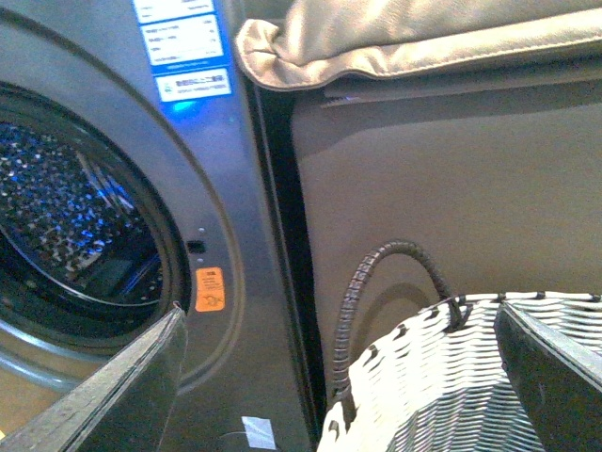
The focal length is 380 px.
From the viewpoint of this photo, the basket @ [442, 378] is 0.37 m away.
Seen from the camera, the dark handle @ [395, 249] lies at a depth of 0.29 m.
From the look of it, the surface at [227, 307] is 0.45 m from the camera.
The distance from the camera to the surface at [361, 72] comes out to 0.28 m.
The surface at [201, 335] lies at roughly 0.48 m from the camera.
From where the picture was taken, the surface at [127, 415] is about 0.07 m away.
Measured in 3D, the distance from the basket @ [442, 378] to the dark handle @ [395, 249] is 0.17 m.
